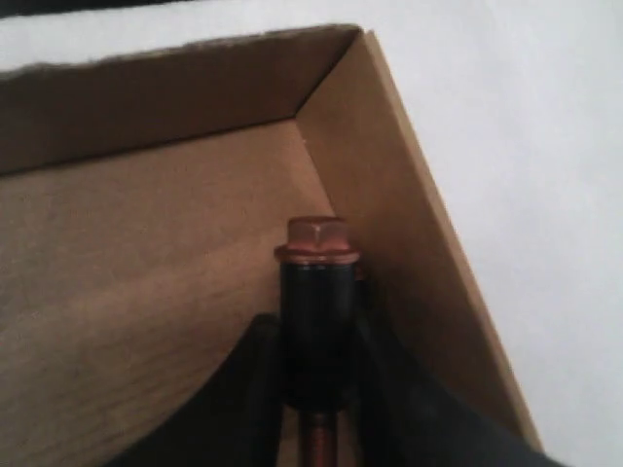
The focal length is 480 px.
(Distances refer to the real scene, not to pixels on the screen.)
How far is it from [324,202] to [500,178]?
0.082 metres

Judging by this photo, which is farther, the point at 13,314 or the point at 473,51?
the point at 473,51

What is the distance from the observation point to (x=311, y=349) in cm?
10.5

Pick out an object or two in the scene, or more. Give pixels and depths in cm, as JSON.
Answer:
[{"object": "copper bolt", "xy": [318, 237], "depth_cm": 10.5}, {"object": "black sleeve", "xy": [316, 326], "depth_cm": 10.4}]

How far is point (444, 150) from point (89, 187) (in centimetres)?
13.1

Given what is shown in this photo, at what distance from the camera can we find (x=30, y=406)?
0.408 ft

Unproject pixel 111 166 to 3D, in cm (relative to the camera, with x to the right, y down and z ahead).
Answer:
(-6.0, -1.4, 14.5)

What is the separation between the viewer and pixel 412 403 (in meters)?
0.076

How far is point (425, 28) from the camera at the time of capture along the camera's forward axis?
0.206 meters

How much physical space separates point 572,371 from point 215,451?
175 mm

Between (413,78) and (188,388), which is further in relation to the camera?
(413,78)

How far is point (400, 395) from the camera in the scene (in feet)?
0.257

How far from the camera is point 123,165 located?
14.7 cm

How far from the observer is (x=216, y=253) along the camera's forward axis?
0.150 metres

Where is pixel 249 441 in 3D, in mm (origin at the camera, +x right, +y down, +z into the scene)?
(-9, 32, 67)

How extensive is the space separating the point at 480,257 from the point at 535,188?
45 mm

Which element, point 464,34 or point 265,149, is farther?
point 464,34

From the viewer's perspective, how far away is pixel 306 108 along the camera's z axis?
0.519 ft
